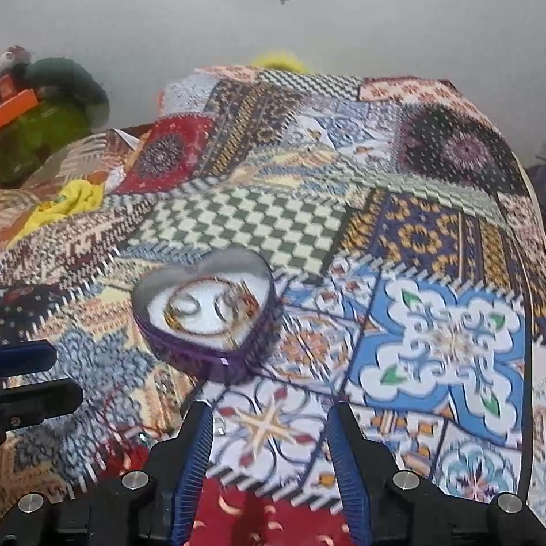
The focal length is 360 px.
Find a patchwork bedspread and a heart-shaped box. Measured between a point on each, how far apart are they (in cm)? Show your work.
Patchwork bedspread: pixel (386, 203), depth ≈ 33.4 cm
Heart-shaped box: pixel (198, 359), depth ≈ 21.1 cm
Difference in the image plane ≈ 22.0 cm
Depth difference = 33.4 - 21.1 = 12.3 cm
Total distance = √(difference in the image plane² + depth difference²) = √(22.0² + 12.3²) = 25.2 cm
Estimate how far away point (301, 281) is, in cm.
28.2
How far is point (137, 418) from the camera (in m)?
0.209
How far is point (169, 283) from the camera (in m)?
0.256
